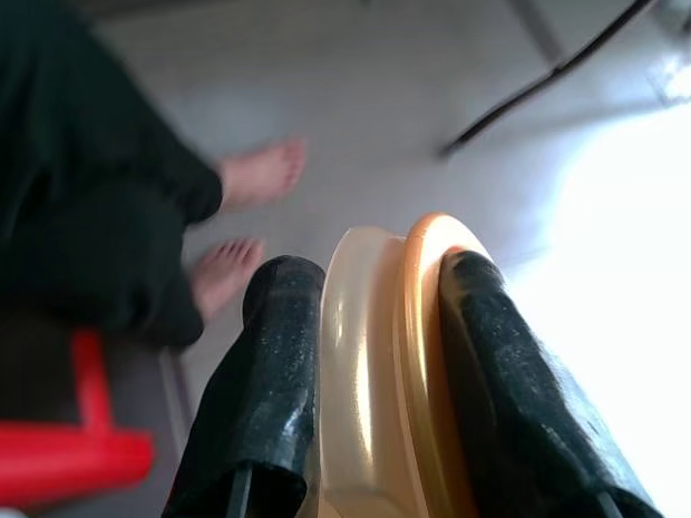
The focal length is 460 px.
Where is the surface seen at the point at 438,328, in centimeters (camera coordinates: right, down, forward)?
(1.6, 1.2, 7.7)

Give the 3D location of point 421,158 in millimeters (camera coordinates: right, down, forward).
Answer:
(147, -192, 861)

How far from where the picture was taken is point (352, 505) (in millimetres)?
63

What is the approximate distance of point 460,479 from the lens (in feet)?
0.205

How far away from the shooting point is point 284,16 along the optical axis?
96.0 cm

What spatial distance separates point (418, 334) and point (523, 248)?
817mm

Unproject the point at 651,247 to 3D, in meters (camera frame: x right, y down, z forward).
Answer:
(0.571, -0.021, 0.836)

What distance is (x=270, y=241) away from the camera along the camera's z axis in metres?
0.806

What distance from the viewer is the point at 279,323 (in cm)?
6.9

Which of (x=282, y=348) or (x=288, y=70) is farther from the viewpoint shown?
(x=288, y=70)

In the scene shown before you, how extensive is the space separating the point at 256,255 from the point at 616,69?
2.749 ft

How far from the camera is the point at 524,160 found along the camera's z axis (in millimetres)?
876

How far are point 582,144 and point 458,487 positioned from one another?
3.217 feet

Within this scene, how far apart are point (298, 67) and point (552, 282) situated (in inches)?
25.47

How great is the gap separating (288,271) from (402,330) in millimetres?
25

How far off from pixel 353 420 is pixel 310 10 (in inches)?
41.80

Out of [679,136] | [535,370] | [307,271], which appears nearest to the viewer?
[535,370]

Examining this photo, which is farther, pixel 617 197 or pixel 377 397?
pixel 617 197

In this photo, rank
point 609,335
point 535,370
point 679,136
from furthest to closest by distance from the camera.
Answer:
point 679,136 > point 609,335 > point 535,370

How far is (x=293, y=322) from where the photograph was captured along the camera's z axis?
7.0 cm

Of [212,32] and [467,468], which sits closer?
[467,468]

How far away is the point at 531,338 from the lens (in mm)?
63

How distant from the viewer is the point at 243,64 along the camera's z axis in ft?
3.011
